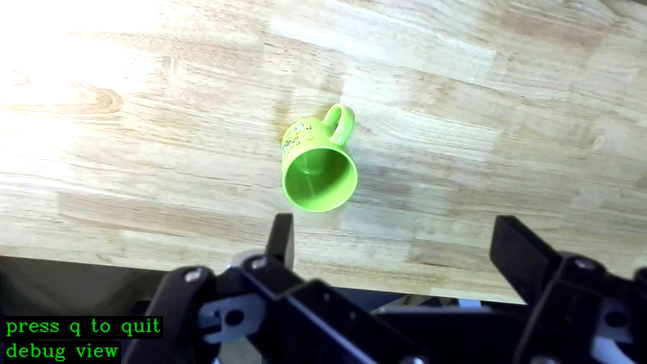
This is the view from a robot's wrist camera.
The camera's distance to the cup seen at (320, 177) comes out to 50.4 centimetres.
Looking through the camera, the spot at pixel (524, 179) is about 57.4 centimetres away.
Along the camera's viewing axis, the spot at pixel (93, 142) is 46.2 centimetres out.
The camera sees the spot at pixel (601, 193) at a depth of 61.0 centimetres.
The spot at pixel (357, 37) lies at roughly 43.9 centimetres from the camera.
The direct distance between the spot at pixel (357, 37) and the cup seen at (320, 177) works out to 18.2 centimetres.
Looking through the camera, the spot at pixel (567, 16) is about 45.8 centimetres away.
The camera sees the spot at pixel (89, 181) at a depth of 48.7 centimetres.
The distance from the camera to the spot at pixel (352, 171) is 42.9 centimetres.
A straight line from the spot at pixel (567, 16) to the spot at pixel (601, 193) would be 31.0 centimetres long.
